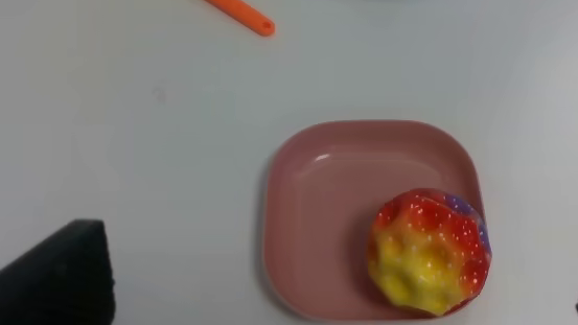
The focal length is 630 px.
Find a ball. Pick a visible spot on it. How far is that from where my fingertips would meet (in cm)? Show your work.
Where the fingertips would meet: at (350, 266), depth ≈ 12.0 cm
Ball: at (429, 252), depth ≈ 32.2 cm
Forward = object depth − fingertip depth = 32.2 − 12.0 = 20.2 cm
Right of the fingertips ≈ 4.4 cm
Down from the fingertips ≈ 4.3 cm
Straight-line distance = √(forward² + right² + down²) = √(20.2² + 4.4² + 4.3²) = 21.1 cm
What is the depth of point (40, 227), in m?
0.396
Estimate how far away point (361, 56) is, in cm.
47.5
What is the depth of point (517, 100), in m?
0.452
